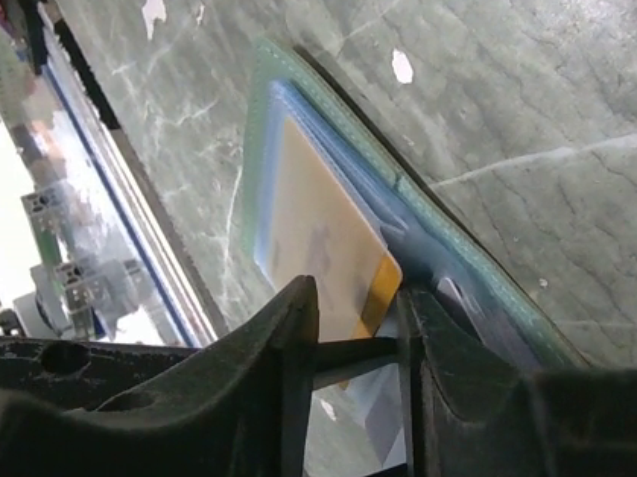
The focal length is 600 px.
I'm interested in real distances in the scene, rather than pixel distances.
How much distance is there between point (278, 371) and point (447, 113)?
6.3 cm

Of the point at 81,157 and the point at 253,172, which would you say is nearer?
the point at 253,172

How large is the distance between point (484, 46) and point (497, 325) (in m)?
0.058

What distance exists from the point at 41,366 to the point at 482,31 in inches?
4.43

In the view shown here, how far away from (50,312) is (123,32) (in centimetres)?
90.3

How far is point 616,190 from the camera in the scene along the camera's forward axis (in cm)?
9.5

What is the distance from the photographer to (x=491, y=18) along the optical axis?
0.104 metres

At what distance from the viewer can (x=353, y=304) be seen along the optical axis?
6.80 inches

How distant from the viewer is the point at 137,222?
0.414 m

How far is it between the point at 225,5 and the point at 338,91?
2.40 inches

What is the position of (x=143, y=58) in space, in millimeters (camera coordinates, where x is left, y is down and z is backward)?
(79, -82, -277)

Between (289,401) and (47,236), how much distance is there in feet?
3.059

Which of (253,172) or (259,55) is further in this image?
(253,172)

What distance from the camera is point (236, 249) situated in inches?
10.57

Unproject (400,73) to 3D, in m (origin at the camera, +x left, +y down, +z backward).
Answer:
(-0.018, -0.037, -0.131)

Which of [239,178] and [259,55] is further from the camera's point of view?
[239,178]

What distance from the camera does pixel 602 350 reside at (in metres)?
0.111

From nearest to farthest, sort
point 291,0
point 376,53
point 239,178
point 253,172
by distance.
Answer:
point 376,53 → point 291,0 → point 253,172 → point 239,178

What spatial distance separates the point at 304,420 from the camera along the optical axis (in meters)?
0.130

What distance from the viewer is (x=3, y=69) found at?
77.9 cm

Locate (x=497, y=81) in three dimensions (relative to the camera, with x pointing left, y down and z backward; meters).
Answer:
(-0.034, -0.029, -0.108)

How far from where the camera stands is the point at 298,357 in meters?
0.122

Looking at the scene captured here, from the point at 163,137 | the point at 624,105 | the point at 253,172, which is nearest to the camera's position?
the point at 624,105
